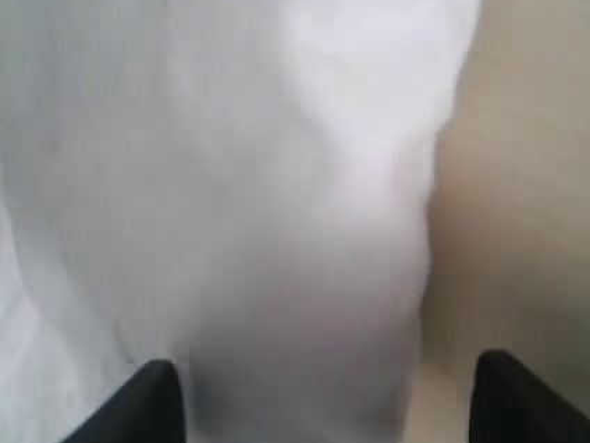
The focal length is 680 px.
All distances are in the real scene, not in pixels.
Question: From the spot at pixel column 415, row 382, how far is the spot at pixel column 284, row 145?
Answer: Close to 7.0 cm.

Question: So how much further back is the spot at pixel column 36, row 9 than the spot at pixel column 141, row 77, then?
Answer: About 4.1 cm further away.

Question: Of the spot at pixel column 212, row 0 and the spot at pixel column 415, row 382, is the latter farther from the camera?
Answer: yes

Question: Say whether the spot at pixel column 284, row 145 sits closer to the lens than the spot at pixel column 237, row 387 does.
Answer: yes

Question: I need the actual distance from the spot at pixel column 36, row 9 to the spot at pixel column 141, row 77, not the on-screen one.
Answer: I'd say 6.0 cm.

